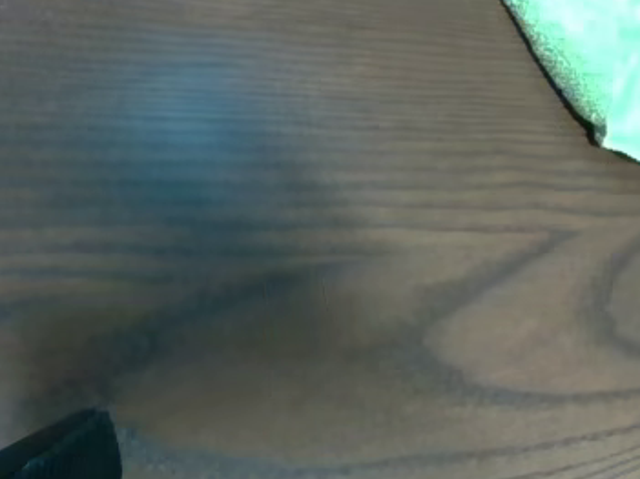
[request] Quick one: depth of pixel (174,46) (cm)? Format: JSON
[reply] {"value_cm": 23.1}
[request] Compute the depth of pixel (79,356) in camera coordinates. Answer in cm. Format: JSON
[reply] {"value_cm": 18.8}
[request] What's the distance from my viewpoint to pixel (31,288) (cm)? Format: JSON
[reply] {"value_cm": 19.1}
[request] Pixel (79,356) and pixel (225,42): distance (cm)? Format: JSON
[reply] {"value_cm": 12.9}
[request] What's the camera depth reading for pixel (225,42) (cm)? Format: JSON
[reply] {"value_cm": 23.8}
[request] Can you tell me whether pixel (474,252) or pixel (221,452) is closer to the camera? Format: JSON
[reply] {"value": "pixel (221,452)"}
